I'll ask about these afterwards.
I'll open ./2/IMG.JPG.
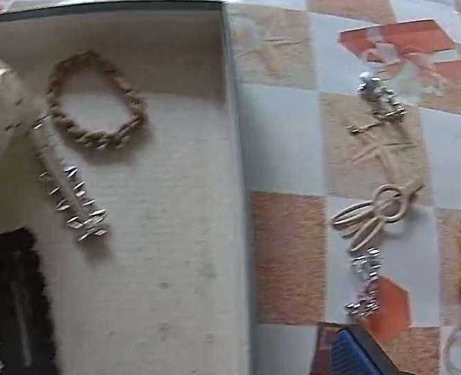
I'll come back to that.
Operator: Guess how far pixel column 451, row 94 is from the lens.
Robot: 25.1cm
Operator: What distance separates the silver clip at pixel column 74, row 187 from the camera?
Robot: 19.2cm
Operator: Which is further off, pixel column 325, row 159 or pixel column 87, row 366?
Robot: pixel column 325, row 159
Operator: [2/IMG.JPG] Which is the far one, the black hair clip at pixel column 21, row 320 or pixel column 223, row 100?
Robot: pixel column 223, row 100
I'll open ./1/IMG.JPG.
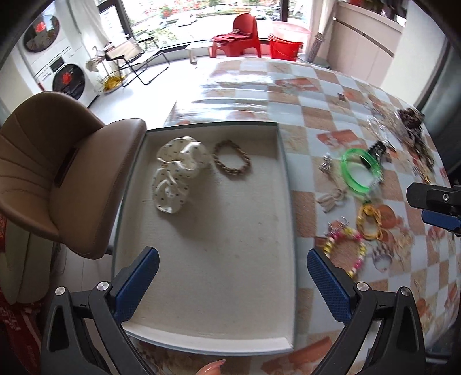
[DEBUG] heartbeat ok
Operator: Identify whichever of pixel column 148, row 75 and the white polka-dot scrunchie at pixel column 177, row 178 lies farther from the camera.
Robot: pixel column 148, row 75
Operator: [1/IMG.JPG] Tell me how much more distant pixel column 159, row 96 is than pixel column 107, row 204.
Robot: 87.1cm
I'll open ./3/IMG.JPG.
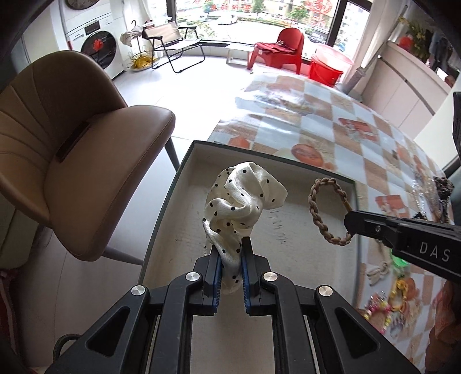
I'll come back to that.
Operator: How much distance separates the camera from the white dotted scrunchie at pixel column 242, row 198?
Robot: 10.0cm
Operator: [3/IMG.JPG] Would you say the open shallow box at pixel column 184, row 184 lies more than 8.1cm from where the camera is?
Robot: yes
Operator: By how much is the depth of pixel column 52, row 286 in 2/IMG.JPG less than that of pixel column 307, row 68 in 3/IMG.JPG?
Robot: 121.0cm
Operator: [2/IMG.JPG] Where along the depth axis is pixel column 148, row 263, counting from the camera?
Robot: 18.7cm
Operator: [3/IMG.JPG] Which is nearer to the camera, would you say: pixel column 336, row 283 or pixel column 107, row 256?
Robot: pixel column 336, row 283
